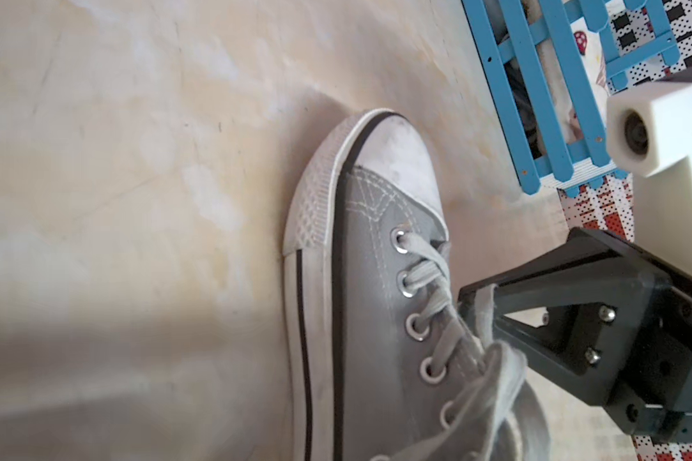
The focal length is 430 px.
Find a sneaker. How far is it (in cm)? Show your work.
Position in the image: (420, 426)
Endpoints: (293, 383), (529, 388)
Size in the image = √((529 - 293)² + (388 - 383)²) = 236 px
Actual size ≈ 7.9 cm
Depth = focal length × actual size / size in the image = 430 × 7.9 / 236 = 14.4 cm
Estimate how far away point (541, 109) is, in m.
0.49
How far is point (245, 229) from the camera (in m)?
0.16
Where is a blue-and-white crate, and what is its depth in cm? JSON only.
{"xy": [577, 162], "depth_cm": 47.7}
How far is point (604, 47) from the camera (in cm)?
70.4
